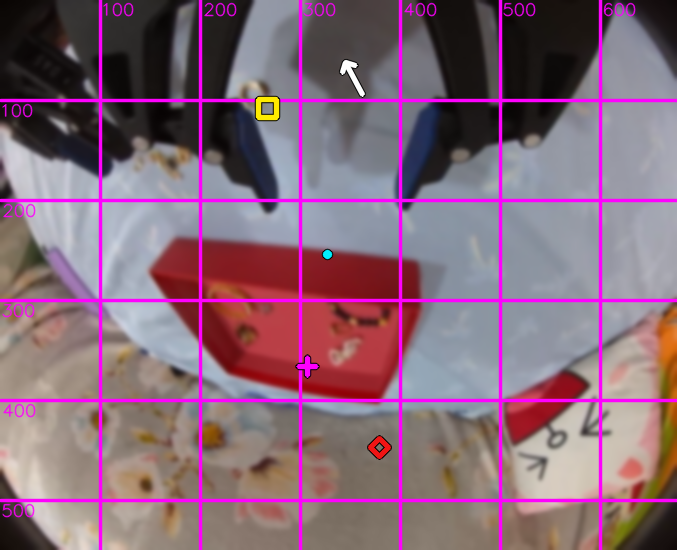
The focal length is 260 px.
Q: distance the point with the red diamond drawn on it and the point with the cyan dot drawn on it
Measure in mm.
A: 419 millimeters.
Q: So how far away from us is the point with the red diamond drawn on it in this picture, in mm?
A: 420 millimeters.
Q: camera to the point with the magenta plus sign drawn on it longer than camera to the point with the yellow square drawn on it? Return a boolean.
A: True
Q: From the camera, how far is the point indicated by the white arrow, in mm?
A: 104 millimeters.
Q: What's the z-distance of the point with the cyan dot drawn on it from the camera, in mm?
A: 206 millimeters.
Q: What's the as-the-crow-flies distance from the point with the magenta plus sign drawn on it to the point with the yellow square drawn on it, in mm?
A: 344 millimeters.
